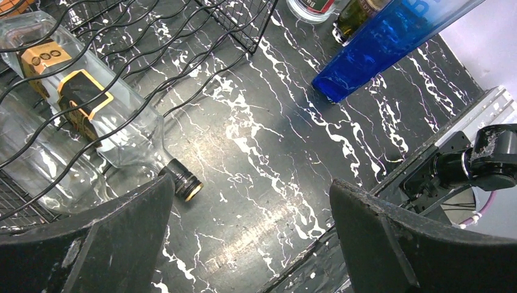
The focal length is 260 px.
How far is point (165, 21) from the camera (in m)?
0.41
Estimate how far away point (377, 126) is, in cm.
47.6
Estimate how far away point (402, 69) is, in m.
0.53
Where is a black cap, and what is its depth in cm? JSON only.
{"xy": [189, 185], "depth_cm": 30.2}
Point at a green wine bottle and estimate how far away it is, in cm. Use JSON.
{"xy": [349, 21], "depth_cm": 47.9}
